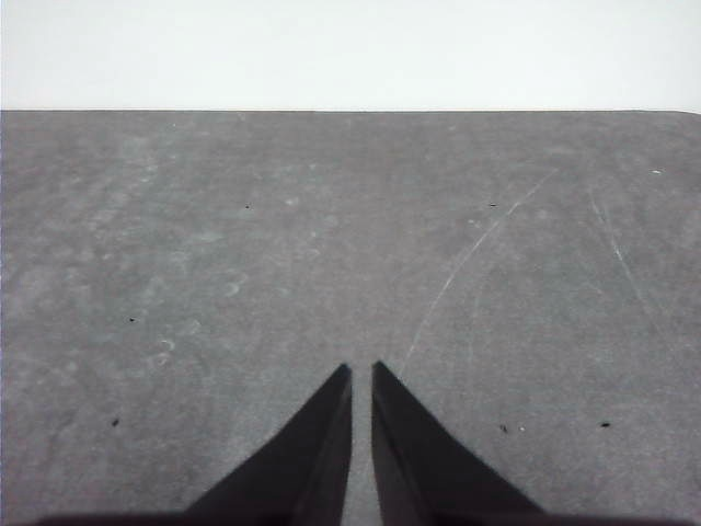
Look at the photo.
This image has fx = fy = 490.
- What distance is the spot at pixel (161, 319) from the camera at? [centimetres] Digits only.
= 31.7
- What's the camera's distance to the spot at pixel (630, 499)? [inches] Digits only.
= 8.7
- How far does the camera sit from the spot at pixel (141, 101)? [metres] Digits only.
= 0.665
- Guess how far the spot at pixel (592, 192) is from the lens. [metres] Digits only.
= 0.482
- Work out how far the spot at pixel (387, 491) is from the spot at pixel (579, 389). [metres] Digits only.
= 0.211
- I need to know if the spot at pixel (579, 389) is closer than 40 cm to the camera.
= Yes.
